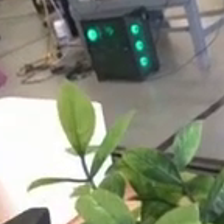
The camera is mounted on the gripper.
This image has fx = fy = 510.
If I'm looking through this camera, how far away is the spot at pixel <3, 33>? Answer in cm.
That's 435.0 centimetres.
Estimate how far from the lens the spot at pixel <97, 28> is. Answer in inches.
139.0 inches from the camera.
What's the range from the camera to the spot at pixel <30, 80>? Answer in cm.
The depth is 404.4 centimetres.
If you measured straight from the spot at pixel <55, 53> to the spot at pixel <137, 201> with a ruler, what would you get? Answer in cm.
Approximately 411.5 centimetres.
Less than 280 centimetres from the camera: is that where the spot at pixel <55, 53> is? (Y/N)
N.
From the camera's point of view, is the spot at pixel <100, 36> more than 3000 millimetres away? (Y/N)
Y.
